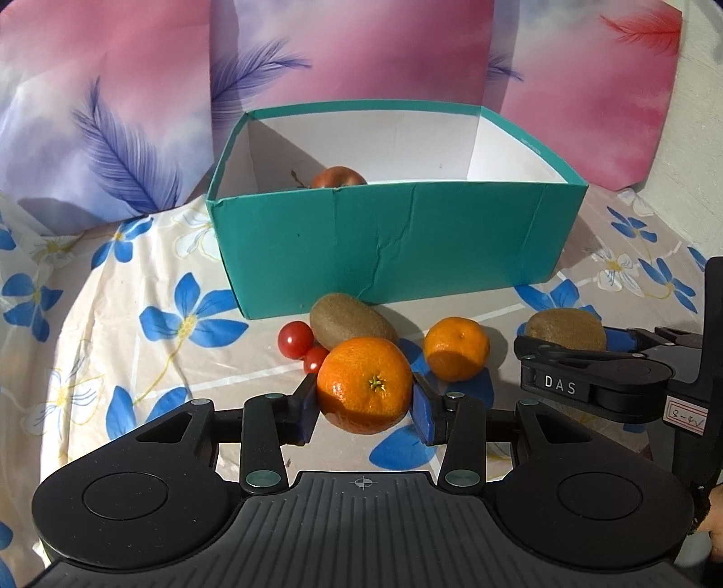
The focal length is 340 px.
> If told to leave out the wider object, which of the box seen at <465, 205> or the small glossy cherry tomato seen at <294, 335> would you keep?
The small glossy cherry tomato.
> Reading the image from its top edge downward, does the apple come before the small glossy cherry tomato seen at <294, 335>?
Yes.
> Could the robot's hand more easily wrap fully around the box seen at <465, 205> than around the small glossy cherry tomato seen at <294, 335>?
No.
